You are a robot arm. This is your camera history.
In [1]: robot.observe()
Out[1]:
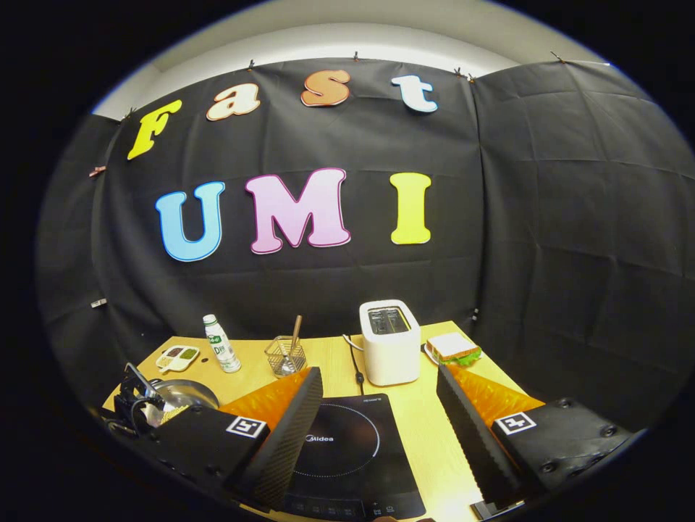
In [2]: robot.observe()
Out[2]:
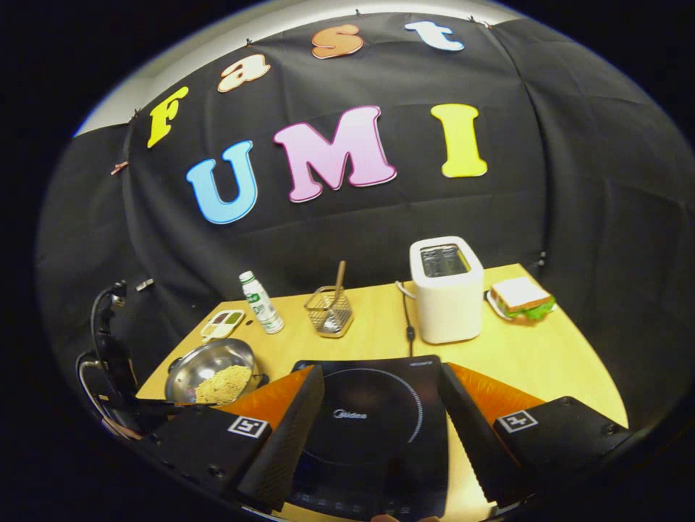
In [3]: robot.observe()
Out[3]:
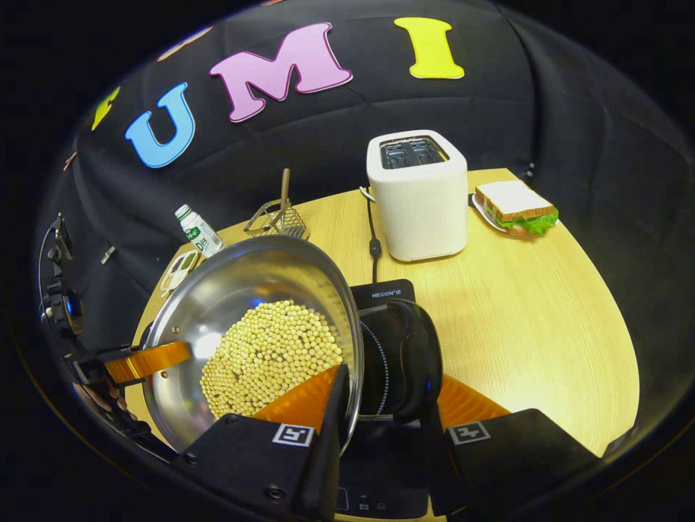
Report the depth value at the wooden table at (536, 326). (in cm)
The camera sees the wooden table at (536, 326) at a depth of 19.8 centimetres.
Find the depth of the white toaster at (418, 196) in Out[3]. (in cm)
As far as I can tell, the white toaster at (418, 196) in Out[3] is 24.6 centimetres from the camera.
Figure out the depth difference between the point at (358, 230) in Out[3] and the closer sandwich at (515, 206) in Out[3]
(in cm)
The camera's distance to the point at (358, 230) in Out[3] is greater than its distance to the sandwich at (515, 206) in Out[3] by 16.9 centimetres.
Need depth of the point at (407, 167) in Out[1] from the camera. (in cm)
The point at (407, 167) in Out[1] sits 83.5 centimetres from the camera.
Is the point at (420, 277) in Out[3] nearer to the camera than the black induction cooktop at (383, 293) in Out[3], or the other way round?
Of the black induction cooktop at (383, 293) in Out[3] and the point at (420, 277) in Out[3], the camera is closer to the black induction cooktop at (383, 293) in Out[3].
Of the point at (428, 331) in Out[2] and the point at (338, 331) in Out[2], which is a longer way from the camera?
Depth comparison of the point at (428, 331) in Out[2] and the point at (338, 331) in Out[2]: the farther is the point at (338, 331) in Out[2].
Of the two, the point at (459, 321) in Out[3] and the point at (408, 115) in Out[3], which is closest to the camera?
Of the point at (408, 115) in Out[3] and the point at (459, 321) in Out[3], the one nearer the lens is the point at (459, 321) in Out[3].
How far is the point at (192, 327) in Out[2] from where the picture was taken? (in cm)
The point at (192, 327) in Out[2] appears at a camera distance of 98.1 centimetres.
